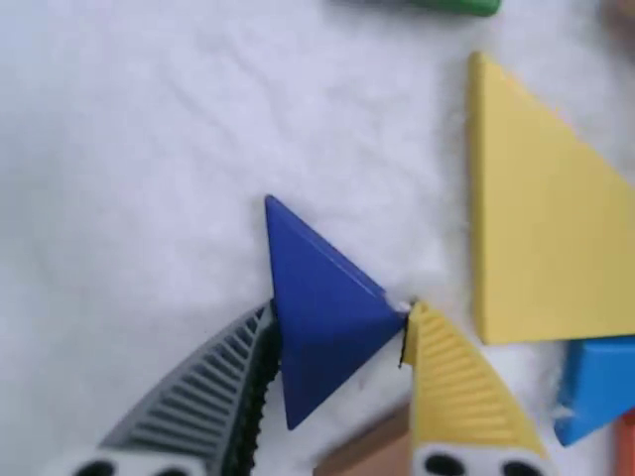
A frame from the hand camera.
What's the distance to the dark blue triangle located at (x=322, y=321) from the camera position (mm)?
Close to 113 millimetres.
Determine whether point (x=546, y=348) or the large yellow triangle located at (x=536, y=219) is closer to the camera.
That's the large yellow triangle located at (x=536, y=219).
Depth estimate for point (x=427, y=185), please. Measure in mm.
Its depth is about 109 millimetres.
